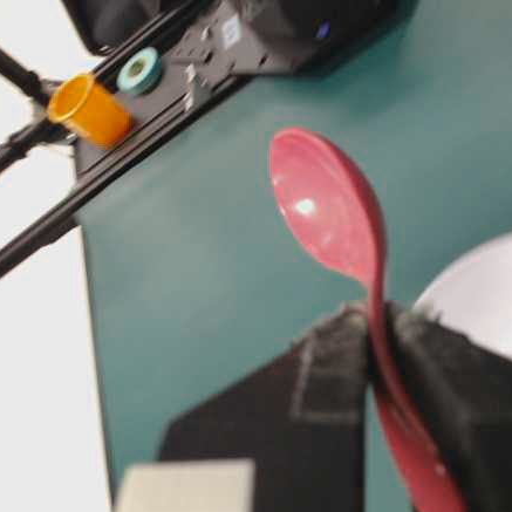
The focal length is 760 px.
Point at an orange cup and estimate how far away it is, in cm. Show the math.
Location: (81, 104)
Edges: (60, 86), (116, 143)
Span in pixels = sqrt((116 - 60)^2 + (143 - 86)^2) = 80 px
Actual span: about 8.1 cm
Distance from the camera = focal length * actual span / span in pixels = 760 * 8.1 / 80 = 77.0 cm
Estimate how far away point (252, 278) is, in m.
0.585
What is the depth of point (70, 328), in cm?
68.2
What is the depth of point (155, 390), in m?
0.589
